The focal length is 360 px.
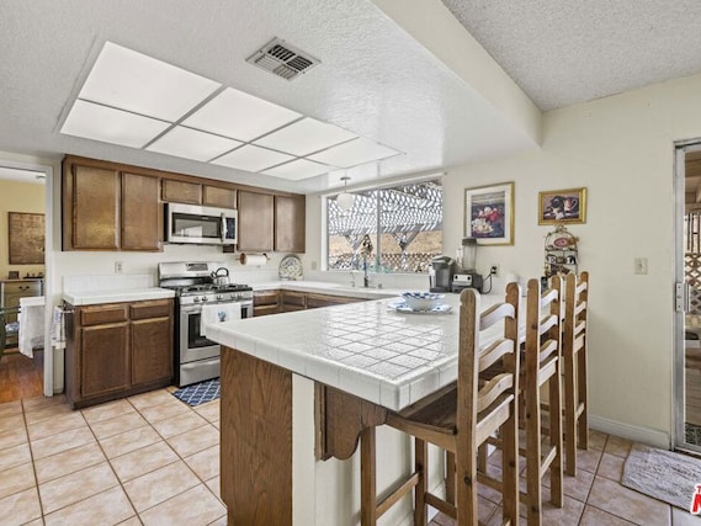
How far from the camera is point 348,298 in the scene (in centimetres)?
374

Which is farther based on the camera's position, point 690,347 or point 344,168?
point 344,168

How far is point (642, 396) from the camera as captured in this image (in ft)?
7.79

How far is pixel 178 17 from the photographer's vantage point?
1.34 meters

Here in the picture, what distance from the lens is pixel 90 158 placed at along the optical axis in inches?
126

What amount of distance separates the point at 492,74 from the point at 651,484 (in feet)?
7.85

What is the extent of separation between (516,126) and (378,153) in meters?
1.10

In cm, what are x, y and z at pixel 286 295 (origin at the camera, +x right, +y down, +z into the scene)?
(-77, 39, 440)

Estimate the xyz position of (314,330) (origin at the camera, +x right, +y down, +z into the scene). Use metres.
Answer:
(-0.15, 0.29, 1.53)

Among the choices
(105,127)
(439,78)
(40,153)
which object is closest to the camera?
(439,78)

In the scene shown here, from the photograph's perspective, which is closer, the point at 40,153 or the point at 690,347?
the point at 690,347

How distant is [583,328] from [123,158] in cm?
376

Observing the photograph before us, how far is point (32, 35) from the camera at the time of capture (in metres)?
1.46

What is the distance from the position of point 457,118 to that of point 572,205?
1178mm

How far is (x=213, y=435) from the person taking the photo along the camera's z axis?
2505 millimetres

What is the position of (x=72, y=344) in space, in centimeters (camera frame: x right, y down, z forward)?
(-231, 68, 305)

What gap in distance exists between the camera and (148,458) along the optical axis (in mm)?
2227

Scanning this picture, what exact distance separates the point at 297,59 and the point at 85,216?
2.68 meters

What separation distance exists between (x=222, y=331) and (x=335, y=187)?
3.34m

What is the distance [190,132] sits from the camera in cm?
258

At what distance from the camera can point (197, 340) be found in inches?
139

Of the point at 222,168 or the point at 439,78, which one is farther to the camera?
the point at 222,168

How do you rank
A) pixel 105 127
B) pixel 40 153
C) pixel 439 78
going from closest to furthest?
pixel 439 78
pixel 105 127
pixel 40 153
